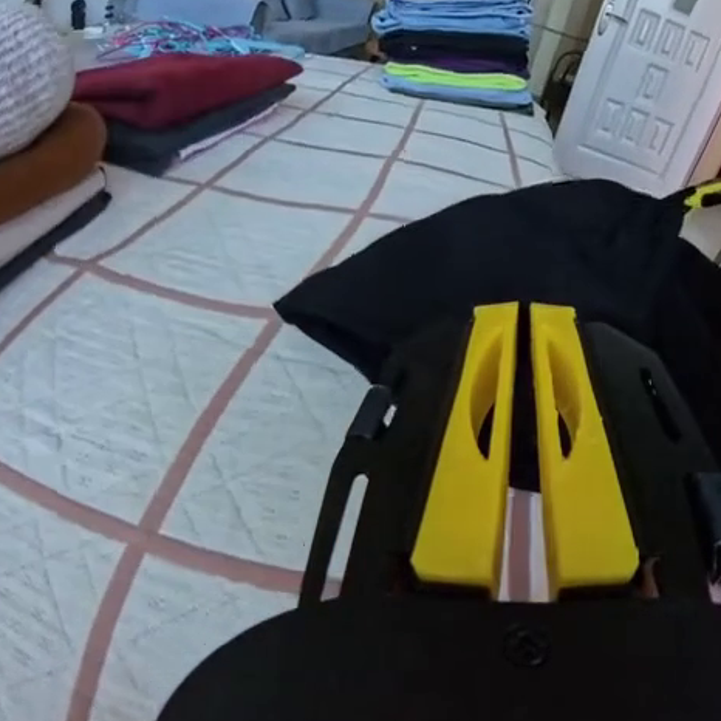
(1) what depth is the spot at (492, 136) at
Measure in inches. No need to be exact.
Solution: 35 inches
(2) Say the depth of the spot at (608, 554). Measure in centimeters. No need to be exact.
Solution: 6 centimeters
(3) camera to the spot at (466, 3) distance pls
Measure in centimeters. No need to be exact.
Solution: 91 centimeters
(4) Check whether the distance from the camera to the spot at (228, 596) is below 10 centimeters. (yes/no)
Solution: No
